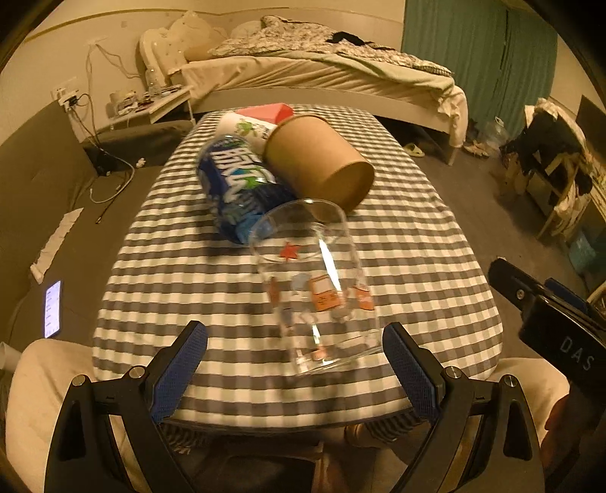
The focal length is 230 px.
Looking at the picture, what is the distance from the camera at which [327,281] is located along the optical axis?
0.122 meters

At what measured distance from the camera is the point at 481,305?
17.1 cm

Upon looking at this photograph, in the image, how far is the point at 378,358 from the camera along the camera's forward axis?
0.151 m

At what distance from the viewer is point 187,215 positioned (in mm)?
235

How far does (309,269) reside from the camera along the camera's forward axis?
12.5cm

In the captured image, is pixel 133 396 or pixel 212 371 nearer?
pixel 133 396

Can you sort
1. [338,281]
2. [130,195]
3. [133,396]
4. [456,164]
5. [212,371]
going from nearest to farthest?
[133,396] < [338,281] < [212,371] < [130,195] < [456,164]

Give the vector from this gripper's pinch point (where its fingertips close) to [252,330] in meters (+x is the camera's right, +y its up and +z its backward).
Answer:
(-0.030, -0.017, -0.033)

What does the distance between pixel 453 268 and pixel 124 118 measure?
1.276 m

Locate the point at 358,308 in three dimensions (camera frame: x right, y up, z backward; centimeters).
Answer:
(3.4, -2.6, -12.0)

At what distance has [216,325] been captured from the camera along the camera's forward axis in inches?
6.50

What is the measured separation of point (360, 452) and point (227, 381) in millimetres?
551

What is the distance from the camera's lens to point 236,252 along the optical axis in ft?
0.676

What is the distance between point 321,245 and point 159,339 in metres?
0.143

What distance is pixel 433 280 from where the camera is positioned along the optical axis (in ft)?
0.624

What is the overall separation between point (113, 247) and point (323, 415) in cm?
61.7

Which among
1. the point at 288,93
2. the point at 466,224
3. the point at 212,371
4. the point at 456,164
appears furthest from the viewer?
the point at 456,164

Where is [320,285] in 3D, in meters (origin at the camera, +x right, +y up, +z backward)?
(0.014, -0.013, -0.122)

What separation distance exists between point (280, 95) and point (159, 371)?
1.467m

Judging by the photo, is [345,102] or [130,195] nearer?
[130,195]

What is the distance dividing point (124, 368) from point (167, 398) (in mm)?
118

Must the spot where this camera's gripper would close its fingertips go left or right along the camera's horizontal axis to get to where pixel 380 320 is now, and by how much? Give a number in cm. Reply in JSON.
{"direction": "right", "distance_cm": 6.8}

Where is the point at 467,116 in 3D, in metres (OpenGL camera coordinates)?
(1.160, 0.962, -1.011)

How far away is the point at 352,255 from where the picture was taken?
5.19 inches

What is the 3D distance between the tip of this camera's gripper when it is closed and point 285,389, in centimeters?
5.2

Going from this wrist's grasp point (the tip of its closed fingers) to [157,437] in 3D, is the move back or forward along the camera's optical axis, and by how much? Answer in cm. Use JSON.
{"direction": "back", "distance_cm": 9.0}

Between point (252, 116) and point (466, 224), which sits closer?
point (252, 116)
